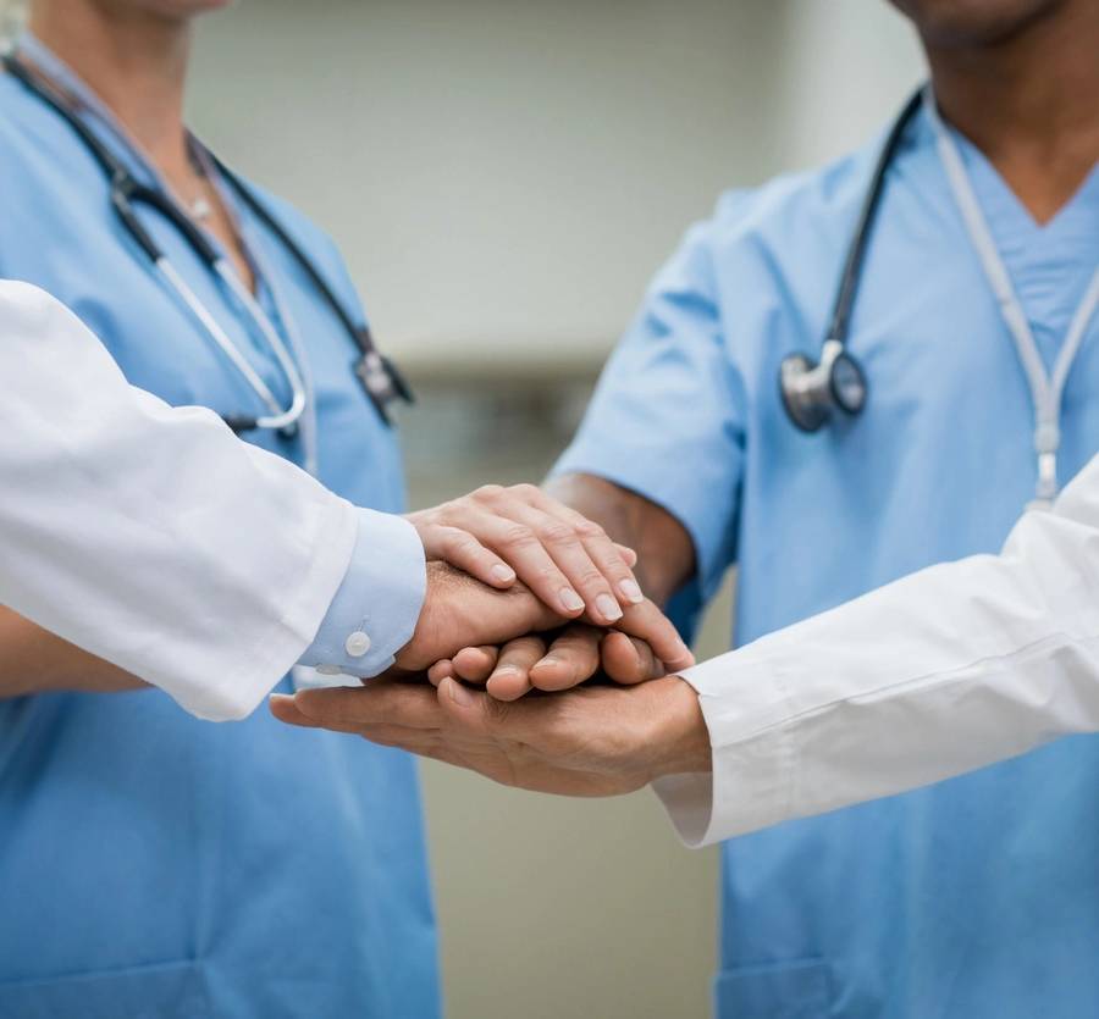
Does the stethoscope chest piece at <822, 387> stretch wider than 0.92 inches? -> Yes
